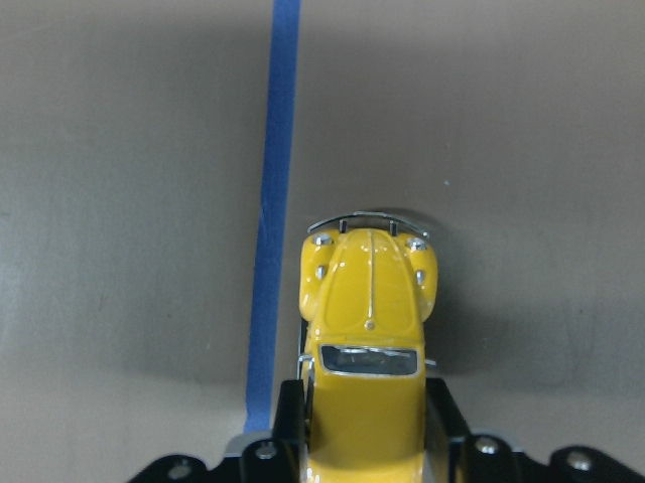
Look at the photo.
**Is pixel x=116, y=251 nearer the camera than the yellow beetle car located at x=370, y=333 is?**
no

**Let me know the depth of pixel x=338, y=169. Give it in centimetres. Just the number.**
17.9

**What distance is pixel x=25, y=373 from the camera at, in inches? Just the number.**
7.1

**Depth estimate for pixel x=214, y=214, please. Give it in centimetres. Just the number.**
17.9

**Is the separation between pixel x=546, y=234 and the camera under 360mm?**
yes

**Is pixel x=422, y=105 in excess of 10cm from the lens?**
yes

